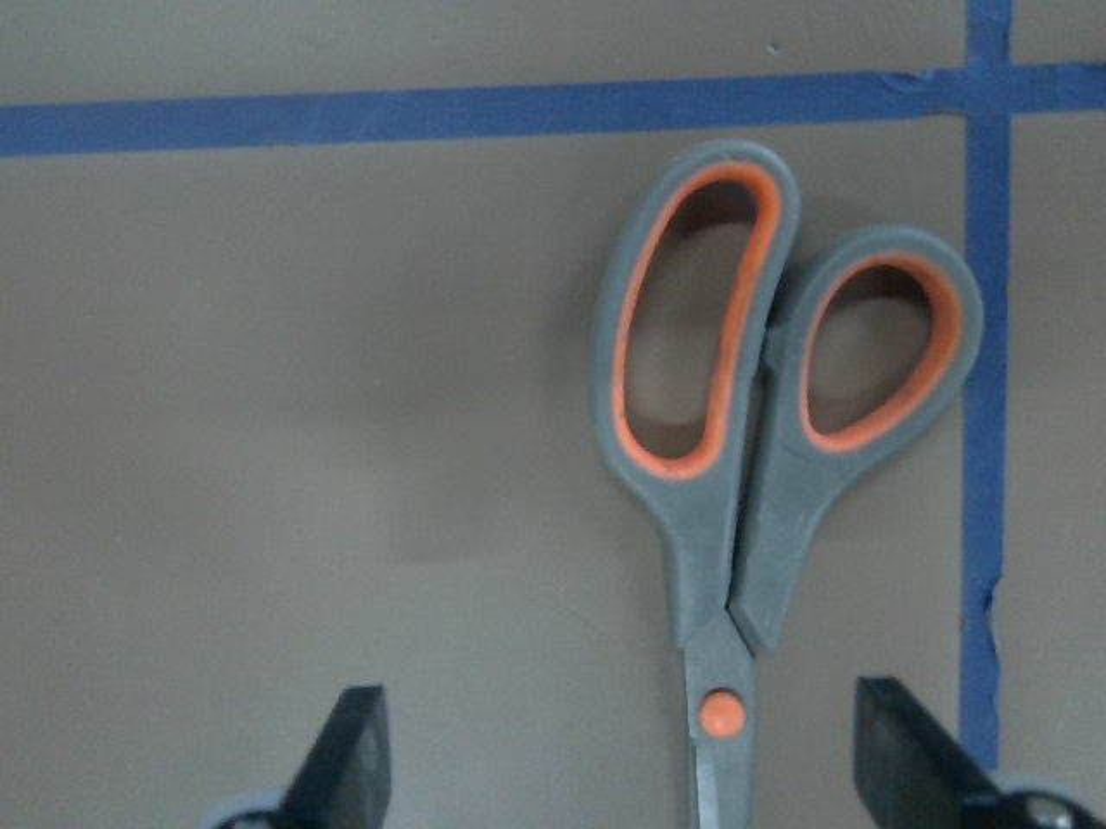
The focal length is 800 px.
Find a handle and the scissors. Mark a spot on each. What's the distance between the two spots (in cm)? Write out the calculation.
Handle: at (688, 491), depth ~ 16.7 cm
Scissors: at (735, 544), depth ~ 17.5 cm
Difference in the image plane ~ 1.7 cm
Depth difference = 17.5 - 16.7 = 0.8 cm
Distance = sqrt(difference in the image plane**2 + depth difference**2) = sqrt(1.7**2 + 0.8**2) = 1.9 cm
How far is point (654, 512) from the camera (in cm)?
16.9
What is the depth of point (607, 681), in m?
0.183
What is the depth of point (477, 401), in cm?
17.3
